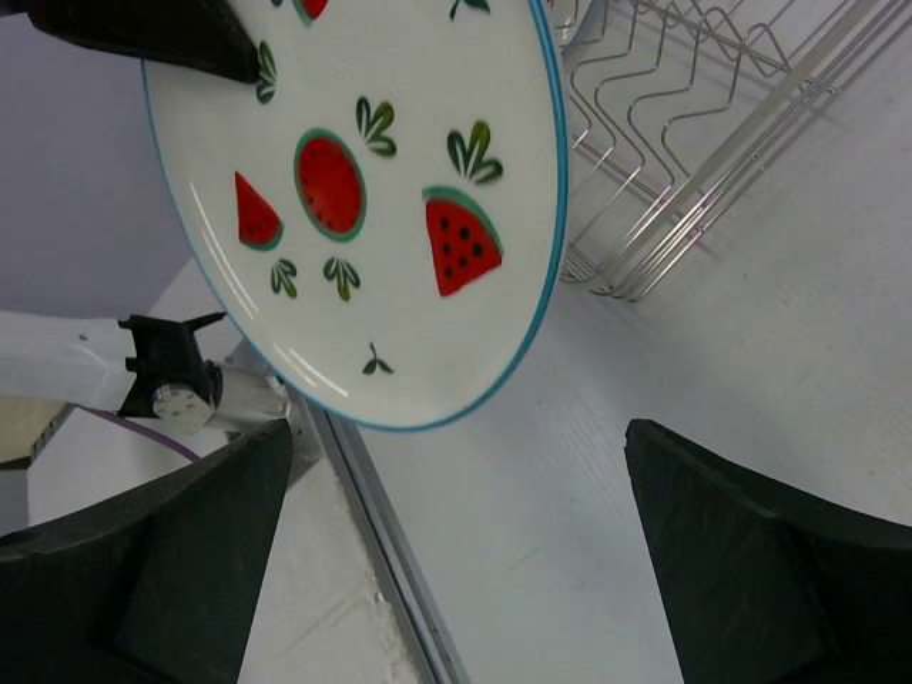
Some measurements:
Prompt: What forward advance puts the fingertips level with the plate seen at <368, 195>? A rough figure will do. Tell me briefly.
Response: About 92 mm.

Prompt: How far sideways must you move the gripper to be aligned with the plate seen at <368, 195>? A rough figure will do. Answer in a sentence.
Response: It's 31 mm to the left.

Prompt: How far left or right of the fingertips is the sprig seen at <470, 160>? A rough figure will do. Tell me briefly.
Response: About 5 mm to the right.

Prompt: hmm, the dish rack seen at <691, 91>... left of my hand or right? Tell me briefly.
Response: right

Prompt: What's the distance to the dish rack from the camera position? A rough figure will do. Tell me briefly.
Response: About 414 mm from the camera.

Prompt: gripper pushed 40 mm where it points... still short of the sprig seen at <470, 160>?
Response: Yes

